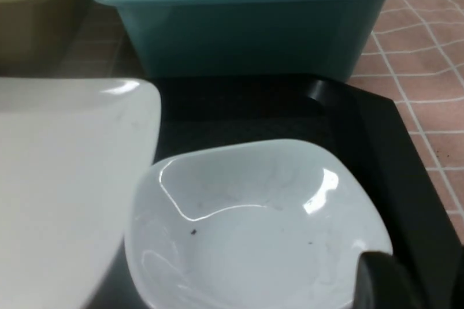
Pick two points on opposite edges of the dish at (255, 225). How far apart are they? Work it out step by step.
Real size ≈ 13.0 cm
Edges: (127, 259), (381, 220)
Size in pixels = √((381 − 127)² + (259 − 220)²) = 257 px
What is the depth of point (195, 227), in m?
0.309
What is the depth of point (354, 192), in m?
0.286
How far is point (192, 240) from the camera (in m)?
0.301
